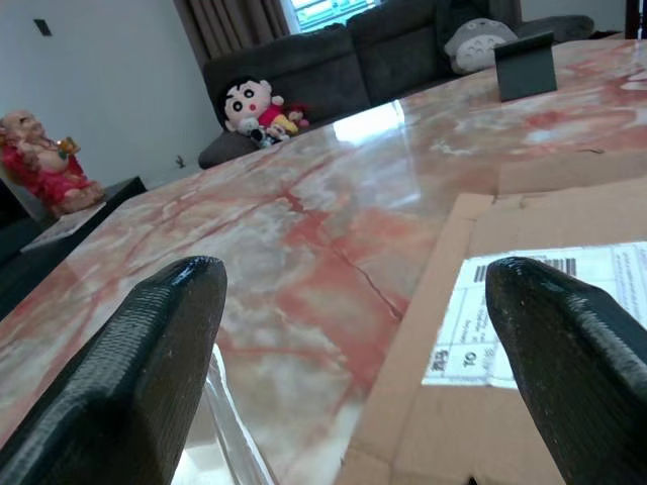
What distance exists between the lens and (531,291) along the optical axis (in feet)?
0.262

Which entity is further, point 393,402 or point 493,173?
point 493,173

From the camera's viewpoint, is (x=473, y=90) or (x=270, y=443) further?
(x=473, y=90)

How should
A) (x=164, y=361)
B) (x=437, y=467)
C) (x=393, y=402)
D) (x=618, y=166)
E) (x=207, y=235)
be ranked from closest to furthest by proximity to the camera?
1. (x=164, y=361)
2. (x=437, y=467)
3. (x=393, y=402)
4. (x=618, y=166)
5. (x=207, y=235)

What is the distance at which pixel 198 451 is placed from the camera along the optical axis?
0.665 ft

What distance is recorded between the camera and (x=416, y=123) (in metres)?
0.585

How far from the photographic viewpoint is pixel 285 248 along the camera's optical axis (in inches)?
14.85

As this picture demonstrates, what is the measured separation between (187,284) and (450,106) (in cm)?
60.3

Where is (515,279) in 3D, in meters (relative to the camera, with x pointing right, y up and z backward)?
(0.041, -0.009, -0.087)

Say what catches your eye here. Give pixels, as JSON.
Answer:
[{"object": "cartoon plush doll", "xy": [258, 110]}, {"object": "red laughing-Buddha figurine", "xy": [40, 156]}]

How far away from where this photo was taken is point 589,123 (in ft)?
1.289

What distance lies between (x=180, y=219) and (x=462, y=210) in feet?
1.283

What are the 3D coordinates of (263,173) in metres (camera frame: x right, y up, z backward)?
(-0.097, 0.100, -0.624)

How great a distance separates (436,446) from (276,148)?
644mm

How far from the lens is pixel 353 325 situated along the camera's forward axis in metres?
0.251

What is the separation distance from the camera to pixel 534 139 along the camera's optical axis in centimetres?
40.3

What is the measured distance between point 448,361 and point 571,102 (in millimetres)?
403

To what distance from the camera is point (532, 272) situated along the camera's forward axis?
83 mm
